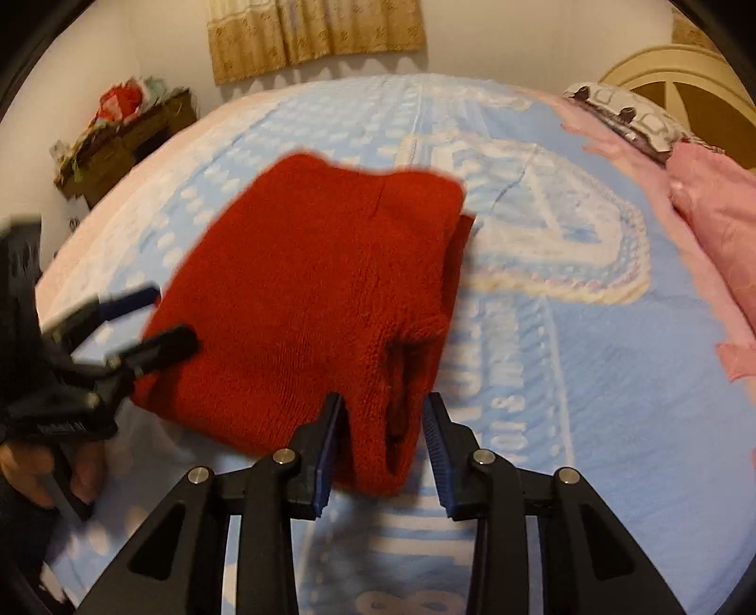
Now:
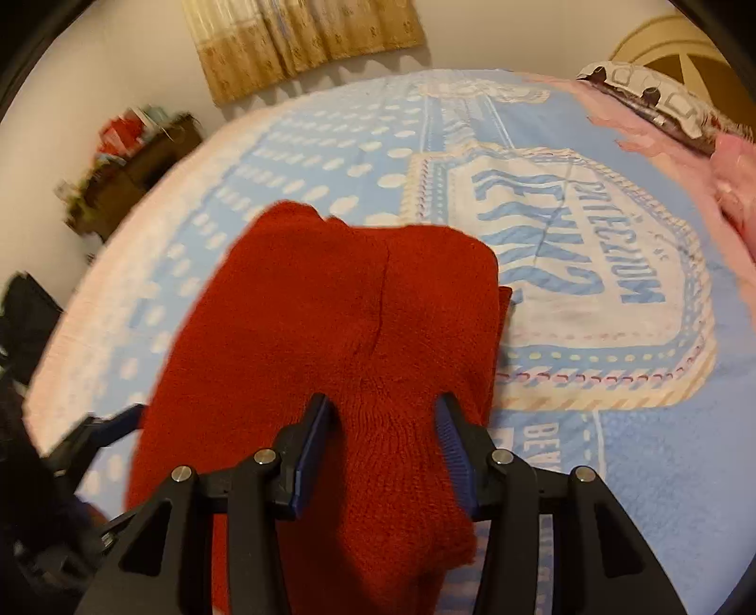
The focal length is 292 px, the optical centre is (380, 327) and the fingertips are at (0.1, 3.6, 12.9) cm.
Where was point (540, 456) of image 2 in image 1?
[500, 317]
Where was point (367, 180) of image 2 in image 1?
[366, 150]
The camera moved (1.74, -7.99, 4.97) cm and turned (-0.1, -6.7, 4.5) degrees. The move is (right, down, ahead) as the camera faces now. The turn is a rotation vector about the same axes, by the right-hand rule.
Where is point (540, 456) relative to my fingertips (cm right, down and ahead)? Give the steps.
In image 1: (500, 317)
Lens distortion: too large to triangulate
Depth by eye ≈ 12.2 cm
Right of the camera ≈ 8.2 cm
Down from the camera ≈ 6.6 cm
From the fingertips = (right, down, depth) − fingertips = (8.2, 6.6, 12.2) − (0.1, 3.6, 12.9) = (8.1, 3.0, -0.7) cm
Between the fingers? no
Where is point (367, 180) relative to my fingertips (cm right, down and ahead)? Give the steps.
In image 1: (366, 150)
Lens distortion: too large to triangulate
Depth by eye ≈ 29.1 cm
Right of the camera ≈ -1.4 cm
Down from the camera ≈ -16.0 cm
From the fingertips = (right, down, depth) − fingertips = (-1.4, -16.0, 29.1) − (0.1, 3.6, 12.9) = (-1.5, -19.6, 16.2) cm
Between the fingers? no
